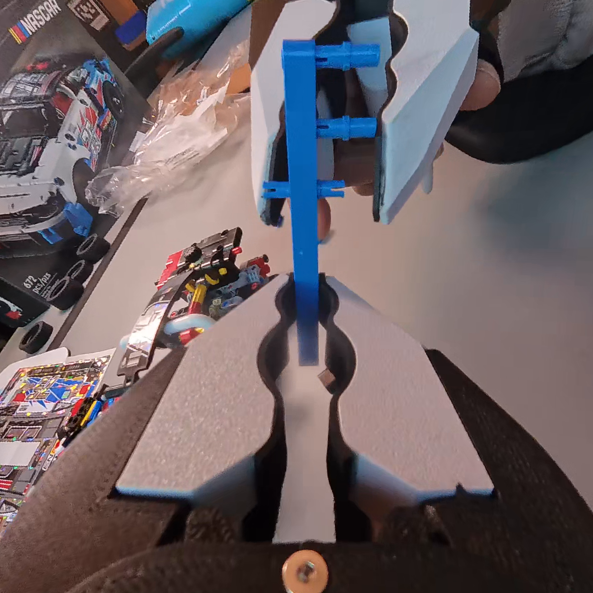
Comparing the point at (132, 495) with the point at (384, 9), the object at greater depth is the point at (384, 9).
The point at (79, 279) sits 55 centimetres from the camera.
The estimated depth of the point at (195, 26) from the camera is 97 centimetres.
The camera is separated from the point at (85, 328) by 46 centimetres.
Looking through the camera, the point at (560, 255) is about 19 centimetres away.
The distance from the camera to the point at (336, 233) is 30 centimetres.
